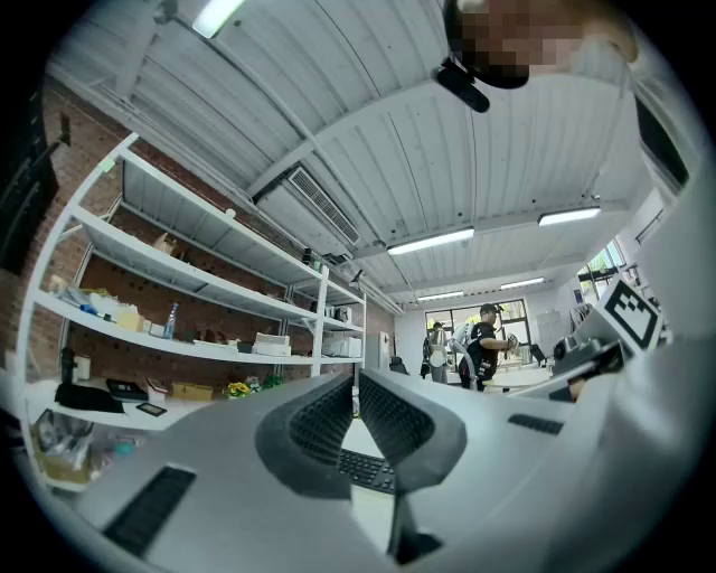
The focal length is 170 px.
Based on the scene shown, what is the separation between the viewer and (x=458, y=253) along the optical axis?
321.1 cm

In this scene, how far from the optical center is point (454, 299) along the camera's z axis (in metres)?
5.50

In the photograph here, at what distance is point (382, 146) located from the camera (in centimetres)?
144.1

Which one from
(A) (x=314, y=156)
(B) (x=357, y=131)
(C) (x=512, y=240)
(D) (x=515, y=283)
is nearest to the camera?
(B) (x=357, y=131)

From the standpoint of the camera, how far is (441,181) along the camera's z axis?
5.845 ft

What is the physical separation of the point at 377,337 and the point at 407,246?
187.3 centimetres

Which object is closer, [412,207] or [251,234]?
[251,234]

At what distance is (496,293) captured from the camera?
4.88 meters

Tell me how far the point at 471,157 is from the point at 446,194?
1.916ft

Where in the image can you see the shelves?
(190, 326)

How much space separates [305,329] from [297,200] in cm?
170.1

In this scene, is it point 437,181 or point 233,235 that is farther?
point 437,181

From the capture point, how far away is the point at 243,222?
1.68 metres

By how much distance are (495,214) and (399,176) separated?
1696mm

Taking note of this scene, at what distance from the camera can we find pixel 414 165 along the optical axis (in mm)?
1620

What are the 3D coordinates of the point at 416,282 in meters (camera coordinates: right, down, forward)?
(1.590, -0.153, 4.592)

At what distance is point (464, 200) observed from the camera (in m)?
1.99

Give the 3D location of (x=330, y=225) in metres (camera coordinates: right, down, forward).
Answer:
(-0.399, -0.852, 2.201)
